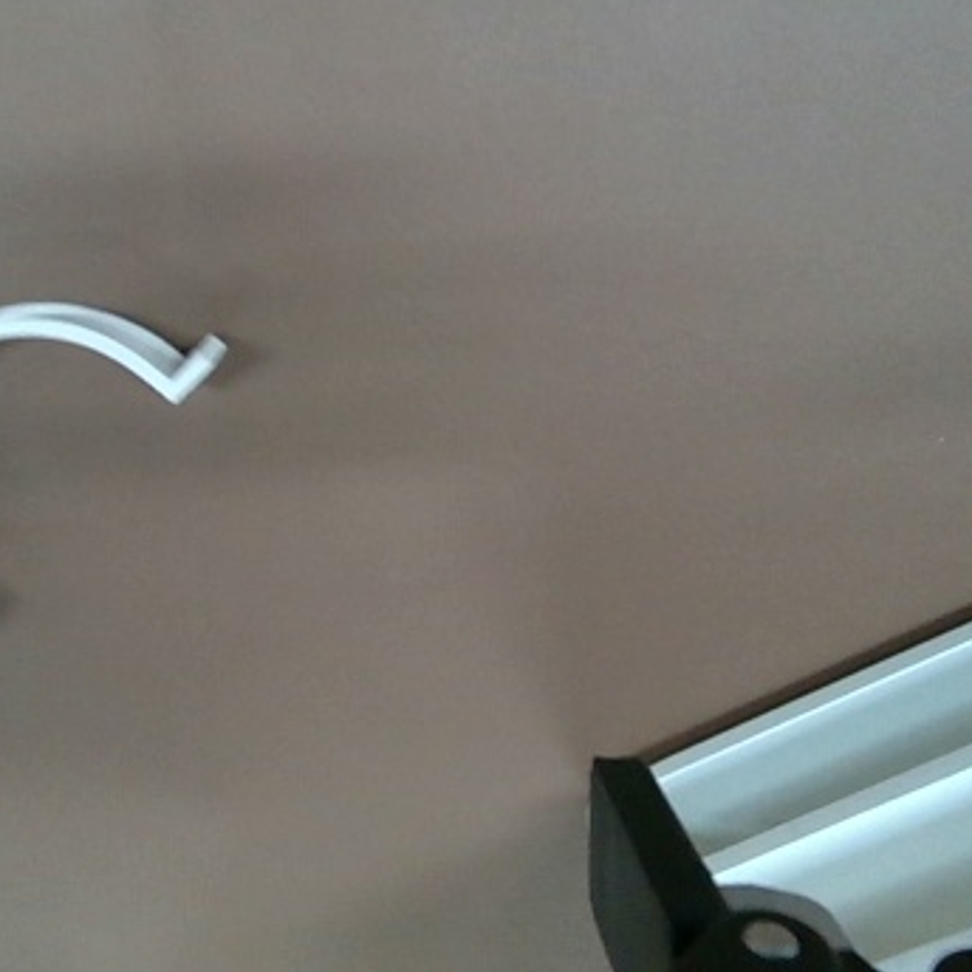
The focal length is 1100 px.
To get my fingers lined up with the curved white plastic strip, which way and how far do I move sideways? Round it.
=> Left 0.06 metres.
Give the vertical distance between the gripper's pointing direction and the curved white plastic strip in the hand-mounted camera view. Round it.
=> Up 0.04 metres.
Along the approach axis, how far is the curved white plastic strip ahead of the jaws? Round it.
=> 0.29 metres.
